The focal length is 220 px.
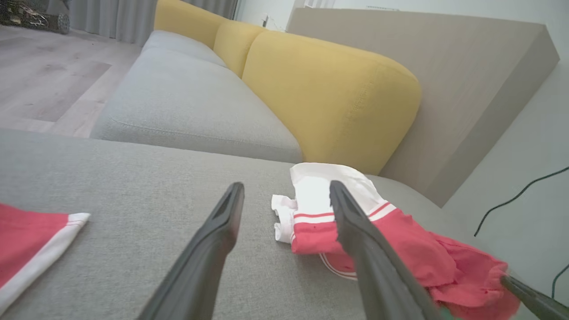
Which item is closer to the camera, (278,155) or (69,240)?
(69,240)

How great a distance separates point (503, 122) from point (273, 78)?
922 mm

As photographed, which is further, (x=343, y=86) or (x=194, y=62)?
(x=194, y=62)

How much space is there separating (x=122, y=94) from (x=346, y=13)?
1138 millimetres

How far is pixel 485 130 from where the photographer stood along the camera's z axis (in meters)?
0.677

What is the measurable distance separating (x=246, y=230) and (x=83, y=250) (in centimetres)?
15.0

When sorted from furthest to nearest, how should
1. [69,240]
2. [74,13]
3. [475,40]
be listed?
[74,13] → [475,40] → [69,240]

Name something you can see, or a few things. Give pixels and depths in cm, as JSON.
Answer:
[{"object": "beige panel", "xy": [444, 88], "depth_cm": 70.1}, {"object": "garment", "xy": [422, 258], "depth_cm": 25.0}, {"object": "wooden floor", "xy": [45, 80], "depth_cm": 115.9}]

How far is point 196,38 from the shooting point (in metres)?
2.310

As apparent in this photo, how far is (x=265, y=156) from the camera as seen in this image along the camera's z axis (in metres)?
0.631

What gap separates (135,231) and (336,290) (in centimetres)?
21.6

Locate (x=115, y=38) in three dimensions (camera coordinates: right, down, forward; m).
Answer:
(-2.167, -1.693, 2.670)

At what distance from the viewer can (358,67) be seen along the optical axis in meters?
0.639

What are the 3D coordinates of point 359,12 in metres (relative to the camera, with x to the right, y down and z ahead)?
(0.366, -0.777, 1.046)

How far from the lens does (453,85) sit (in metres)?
0.680

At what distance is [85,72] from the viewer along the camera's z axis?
1.443 m

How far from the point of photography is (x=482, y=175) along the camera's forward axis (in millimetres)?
798

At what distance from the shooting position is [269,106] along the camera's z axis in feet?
3.488
